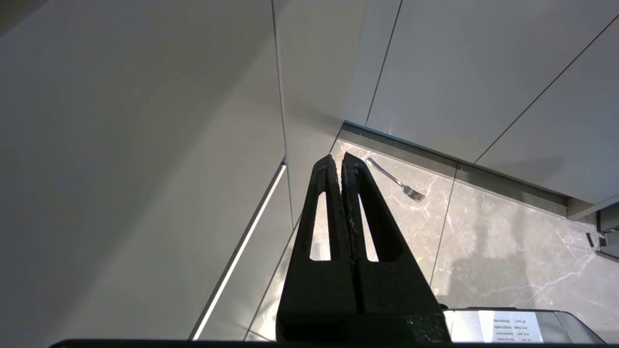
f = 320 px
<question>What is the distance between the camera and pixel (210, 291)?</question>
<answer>14.3 inches</answer>
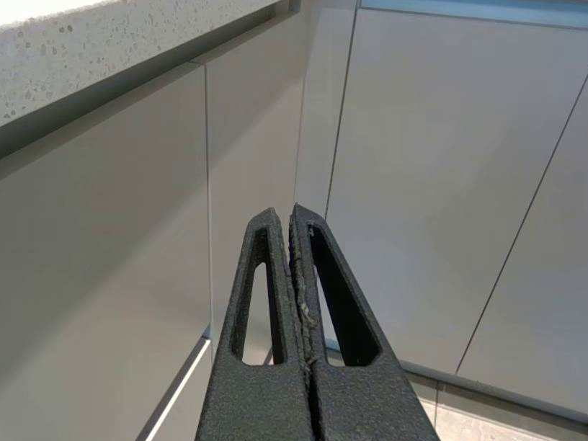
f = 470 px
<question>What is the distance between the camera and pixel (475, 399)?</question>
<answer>43.2 inches</answer>
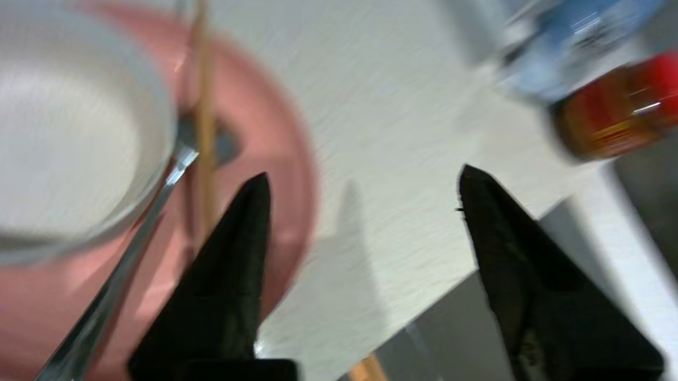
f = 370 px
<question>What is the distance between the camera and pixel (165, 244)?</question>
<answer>8.3 inches</answer>
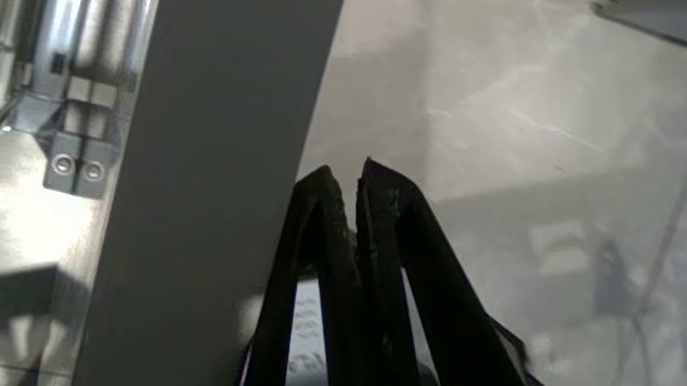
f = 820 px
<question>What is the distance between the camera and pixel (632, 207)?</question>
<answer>41.6 inches</answer>
